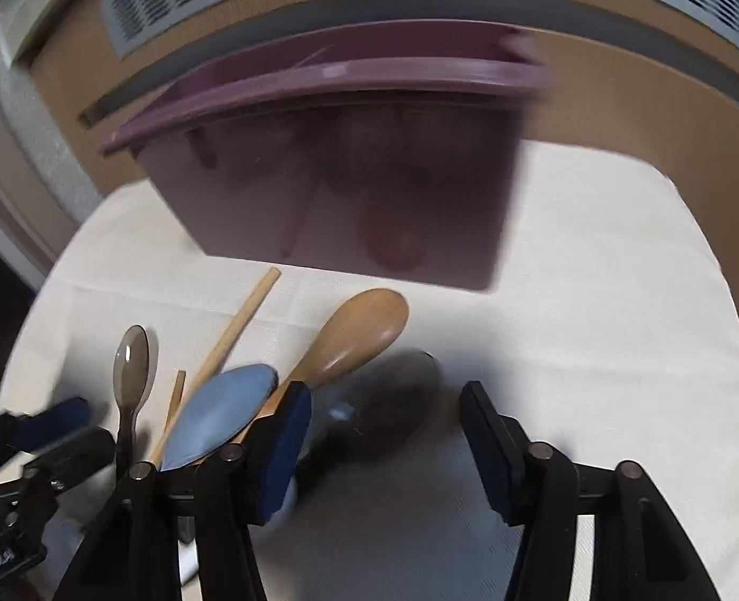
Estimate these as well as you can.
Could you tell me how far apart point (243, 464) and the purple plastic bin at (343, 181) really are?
Roughly 10.2 cm
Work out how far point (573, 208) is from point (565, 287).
Roughly 6.6 cm
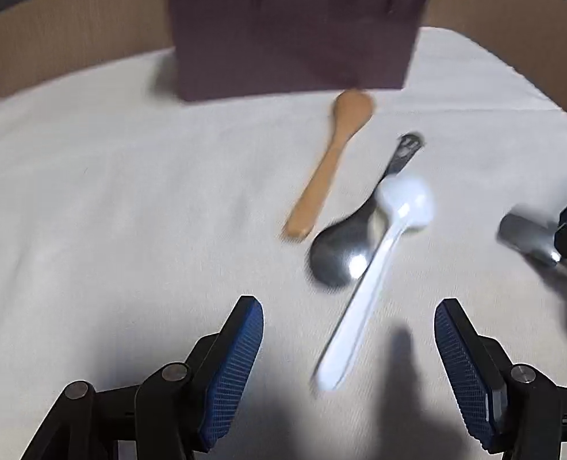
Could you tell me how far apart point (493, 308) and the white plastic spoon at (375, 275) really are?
Roughly 6.3 cm
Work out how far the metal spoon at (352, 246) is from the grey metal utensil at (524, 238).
Roughly 10.6 cm
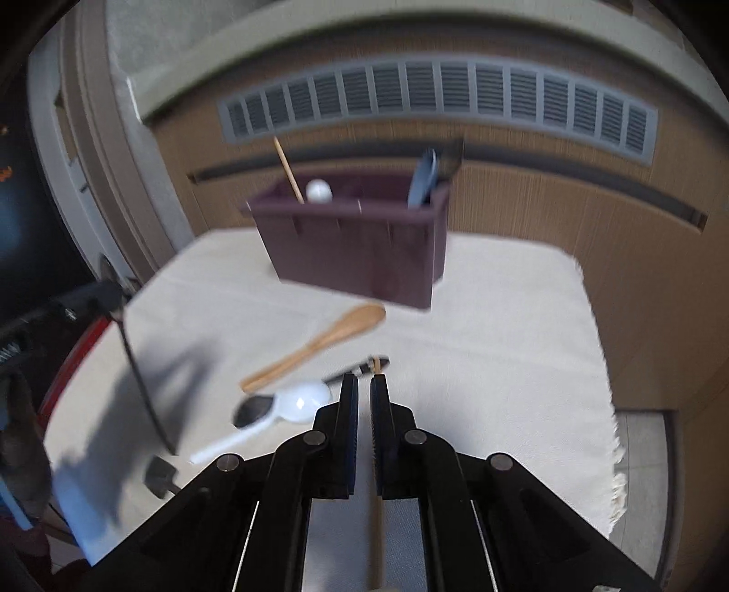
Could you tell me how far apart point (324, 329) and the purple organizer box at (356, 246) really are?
Roughly 8.0 cm
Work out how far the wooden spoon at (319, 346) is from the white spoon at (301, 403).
Roughly 6.2 cm
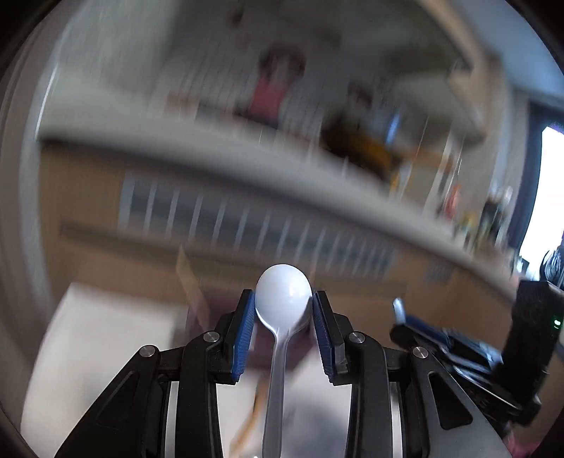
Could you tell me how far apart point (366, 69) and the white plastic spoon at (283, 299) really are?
Roughly 116.0 cm
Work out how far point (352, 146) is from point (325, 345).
Roughly 59.8 cm
